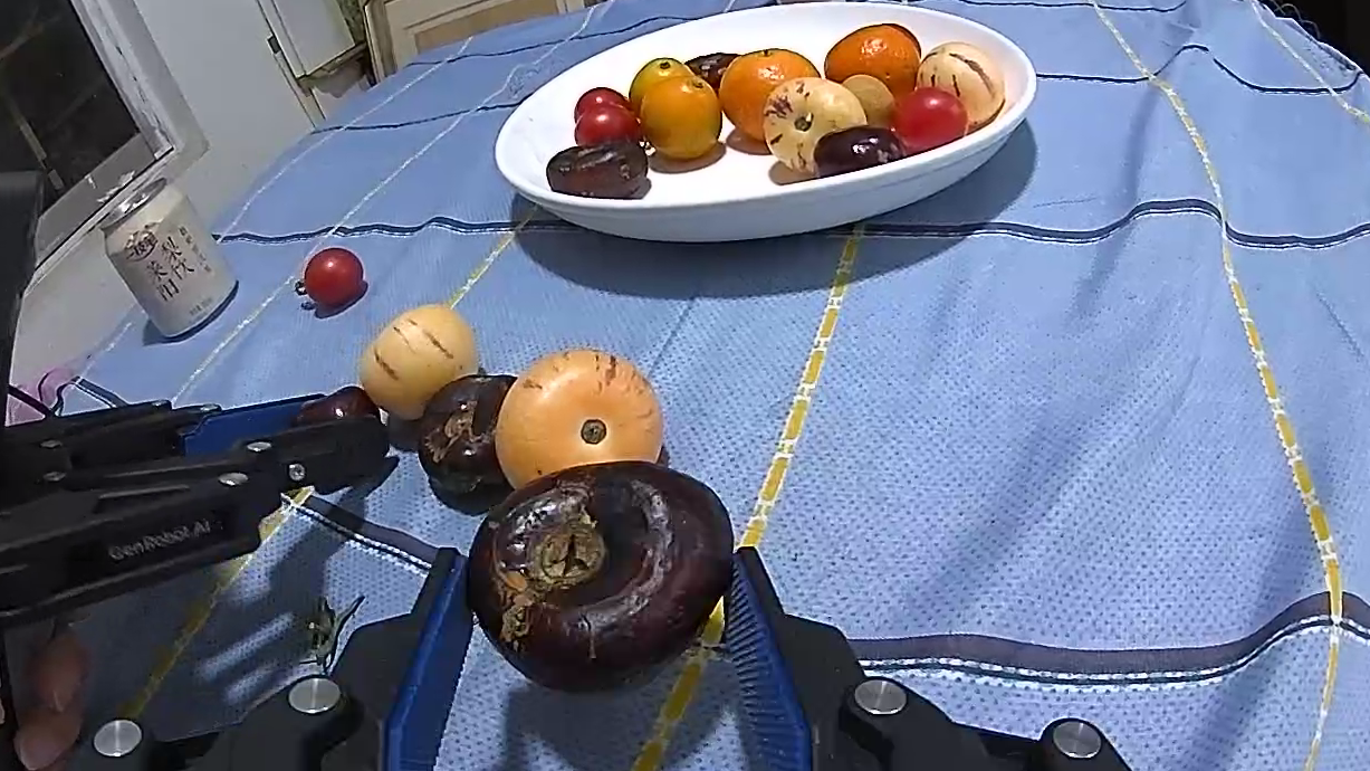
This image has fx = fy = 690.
After turning the picture upside down, would the orange fruit at (748, 81) end up nearer the top edge than the dark round fruit at (599, 570)? Answer: No
Once the image is turned upside down by a half-turn rotation, is the red tomato at (928, 116) on the right or left of the dark round fruit at (599, 570)? Answer: Left
Starting at the camera, which would the arm touch after the longer straight move, the dark round fruit at (599, 570) or the red tomato at (928, 116)? Answer: The red tomato
